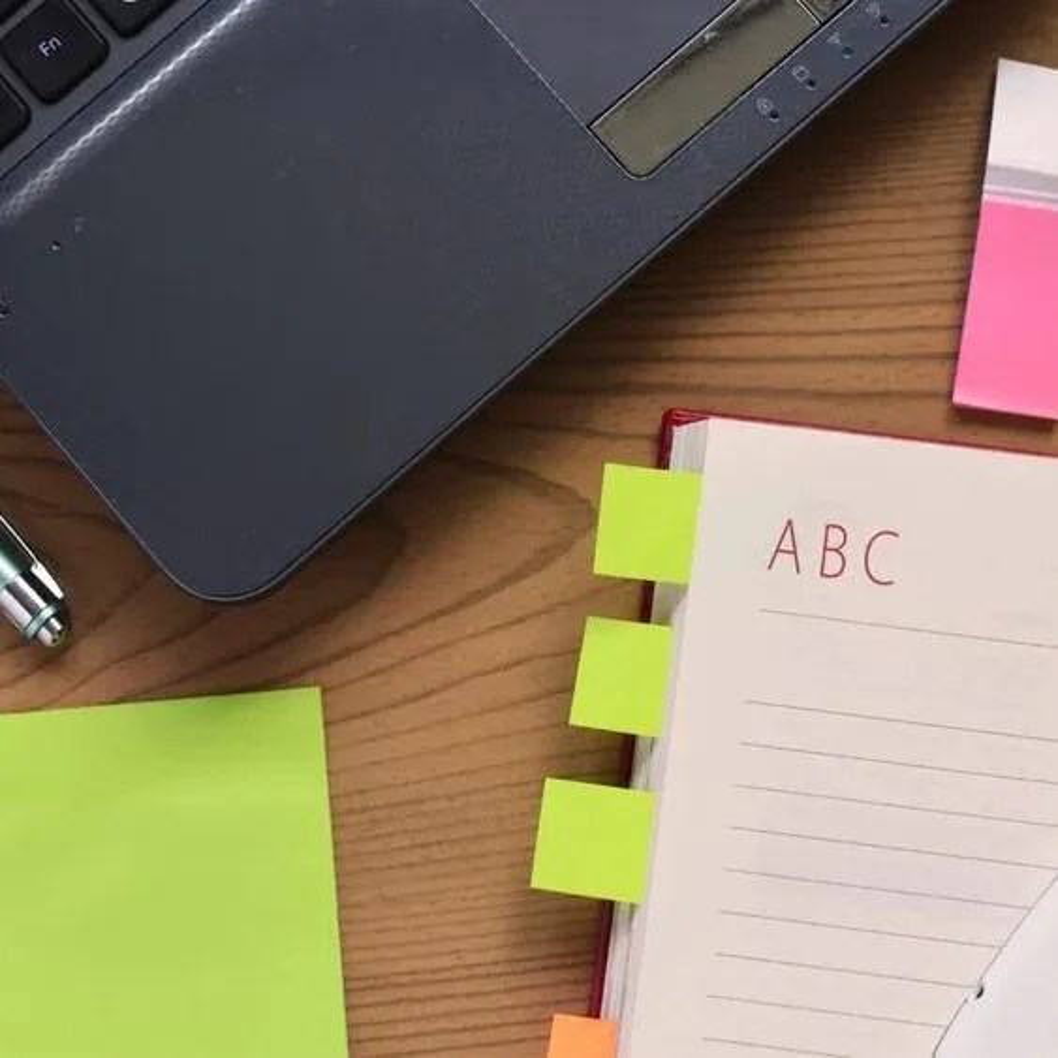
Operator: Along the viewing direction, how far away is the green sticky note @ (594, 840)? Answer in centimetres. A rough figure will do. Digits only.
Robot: 43
